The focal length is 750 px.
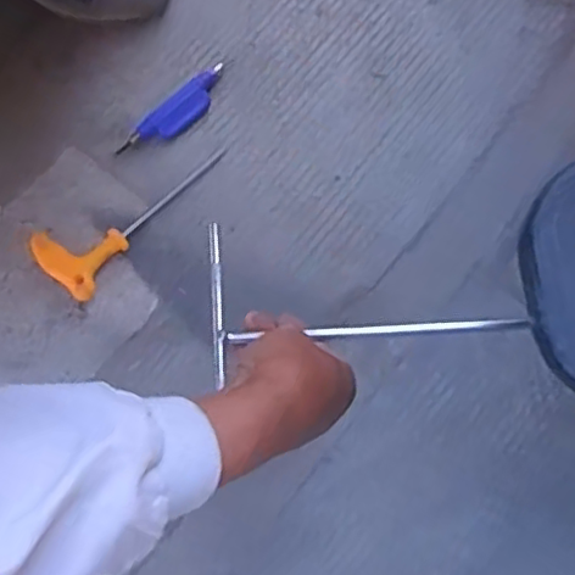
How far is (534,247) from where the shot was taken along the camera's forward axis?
432mm

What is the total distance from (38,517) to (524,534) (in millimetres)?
409

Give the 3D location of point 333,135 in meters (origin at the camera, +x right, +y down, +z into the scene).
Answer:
(0.037, -0.126, 0.629)

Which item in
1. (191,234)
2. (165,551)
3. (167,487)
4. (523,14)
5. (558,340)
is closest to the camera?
(167,487)

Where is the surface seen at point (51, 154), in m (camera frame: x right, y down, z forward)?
(-0.194, -0.110, 0.610)

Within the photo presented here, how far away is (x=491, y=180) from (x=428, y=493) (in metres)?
0.26

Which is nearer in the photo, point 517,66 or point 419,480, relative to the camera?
point 419,480

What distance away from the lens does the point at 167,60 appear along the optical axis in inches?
25.02

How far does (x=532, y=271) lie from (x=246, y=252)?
241mm

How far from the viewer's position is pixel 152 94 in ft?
2.06

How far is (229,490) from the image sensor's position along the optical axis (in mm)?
561

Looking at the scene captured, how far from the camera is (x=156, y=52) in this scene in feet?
2.09

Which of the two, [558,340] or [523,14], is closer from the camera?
[558,340]

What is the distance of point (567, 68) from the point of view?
2.152ft

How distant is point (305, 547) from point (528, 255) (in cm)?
27.0

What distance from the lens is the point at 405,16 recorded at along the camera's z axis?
657 millimetres

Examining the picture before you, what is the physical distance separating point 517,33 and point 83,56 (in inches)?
14.64

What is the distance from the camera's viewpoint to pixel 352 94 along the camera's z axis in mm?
638

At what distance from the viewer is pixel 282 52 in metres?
0.64

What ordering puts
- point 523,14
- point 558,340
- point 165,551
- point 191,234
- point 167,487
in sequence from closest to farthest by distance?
point 167,487 → point 558,340 → point 165,551 → point 191,234 → point 523,14

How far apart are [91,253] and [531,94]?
38.9 cm

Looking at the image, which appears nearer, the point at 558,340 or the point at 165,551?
the point at 558,340

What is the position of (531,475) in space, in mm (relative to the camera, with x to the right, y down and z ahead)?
(184, 143, 578)
